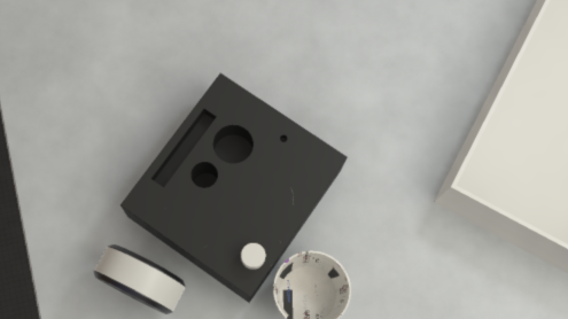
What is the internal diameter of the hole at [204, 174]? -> About 2.6 cm.
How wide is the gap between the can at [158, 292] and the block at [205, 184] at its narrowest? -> About 2.3 cm.
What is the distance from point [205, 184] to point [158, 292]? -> About 13.7 cm.
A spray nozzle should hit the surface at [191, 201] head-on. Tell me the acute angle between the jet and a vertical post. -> About 0°.
